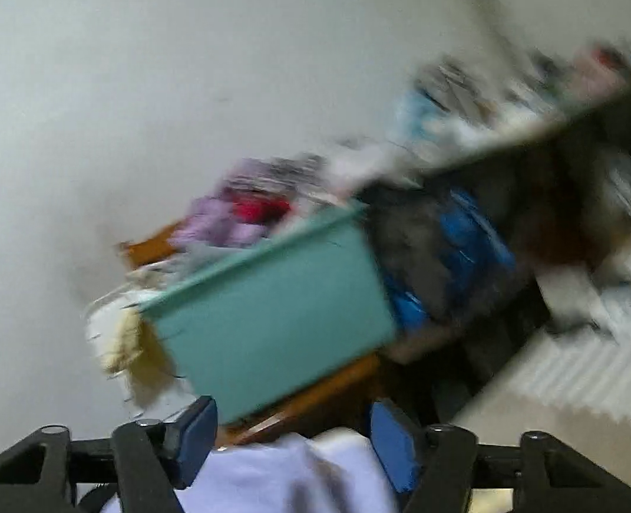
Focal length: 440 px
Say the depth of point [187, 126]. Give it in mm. 1315 mm
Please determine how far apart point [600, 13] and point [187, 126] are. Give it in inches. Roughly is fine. 62 in
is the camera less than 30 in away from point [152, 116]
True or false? false
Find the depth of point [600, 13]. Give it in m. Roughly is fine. 1.22 m
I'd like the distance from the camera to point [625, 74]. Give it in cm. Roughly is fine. 117 cm
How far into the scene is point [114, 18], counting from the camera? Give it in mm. 1244 mm
